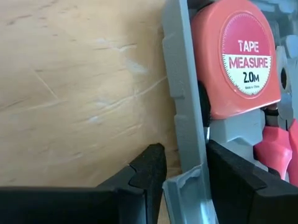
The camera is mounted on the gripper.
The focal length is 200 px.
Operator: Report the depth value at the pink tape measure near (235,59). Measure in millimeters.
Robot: 99 mm
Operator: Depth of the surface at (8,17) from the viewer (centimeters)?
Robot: 7.2 cm
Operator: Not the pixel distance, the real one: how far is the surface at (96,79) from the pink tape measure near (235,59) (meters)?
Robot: 0.068 m
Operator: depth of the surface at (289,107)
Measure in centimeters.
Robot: 13.2 cm
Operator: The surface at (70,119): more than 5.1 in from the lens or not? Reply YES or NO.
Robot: NO
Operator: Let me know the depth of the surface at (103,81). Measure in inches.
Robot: 3.5 in
